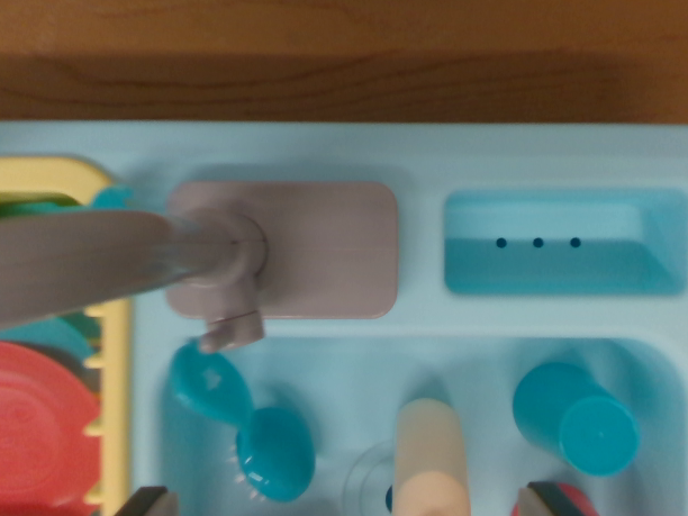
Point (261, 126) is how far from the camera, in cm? 25.9
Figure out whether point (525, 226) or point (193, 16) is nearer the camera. point (525, 226)
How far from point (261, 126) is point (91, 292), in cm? 15.1
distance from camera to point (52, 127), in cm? 25.8
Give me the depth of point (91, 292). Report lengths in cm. 11.9
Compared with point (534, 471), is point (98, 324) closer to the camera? Yes
